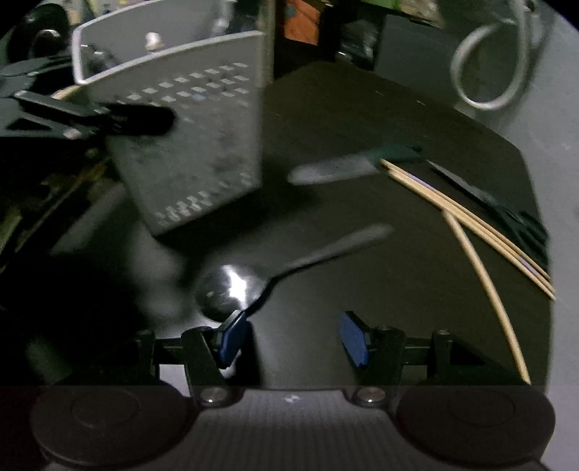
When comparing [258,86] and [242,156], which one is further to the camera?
[242,156]

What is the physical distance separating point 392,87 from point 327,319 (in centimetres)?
47.9

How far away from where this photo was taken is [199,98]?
0.141 m

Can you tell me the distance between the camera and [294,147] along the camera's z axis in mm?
287

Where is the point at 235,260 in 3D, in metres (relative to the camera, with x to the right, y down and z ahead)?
(-0.045, 0.006, 0.203)

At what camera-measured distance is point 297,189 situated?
25.0cm

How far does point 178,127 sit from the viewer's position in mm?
147

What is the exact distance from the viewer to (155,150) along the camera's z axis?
148 mm

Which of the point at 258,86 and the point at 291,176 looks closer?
the point at 258,86

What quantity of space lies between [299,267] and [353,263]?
4.4cm

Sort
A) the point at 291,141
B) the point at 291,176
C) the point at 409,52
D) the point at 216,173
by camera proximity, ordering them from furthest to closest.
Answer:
the point at 409,52, the point at 291,141, the point at 291,176, the point at 216,173

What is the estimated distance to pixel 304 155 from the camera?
27.9cm

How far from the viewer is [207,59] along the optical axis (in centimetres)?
12.3

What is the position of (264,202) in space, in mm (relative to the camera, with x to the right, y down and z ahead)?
(-26, -45, 238)

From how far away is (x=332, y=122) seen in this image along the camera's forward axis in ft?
1.064

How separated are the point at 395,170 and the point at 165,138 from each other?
0.229 meters

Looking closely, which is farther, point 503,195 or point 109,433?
point 503,195

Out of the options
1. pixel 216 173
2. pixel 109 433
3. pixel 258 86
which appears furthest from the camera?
pixel 216 173

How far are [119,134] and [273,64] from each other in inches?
39.77

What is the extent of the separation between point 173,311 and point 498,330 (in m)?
0.266

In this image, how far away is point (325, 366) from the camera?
0.537 ft

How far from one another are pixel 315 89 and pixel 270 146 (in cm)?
19.2

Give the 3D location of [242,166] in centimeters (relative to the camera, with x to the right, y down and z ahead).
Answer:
(-4.2, -7.2, 21.5)
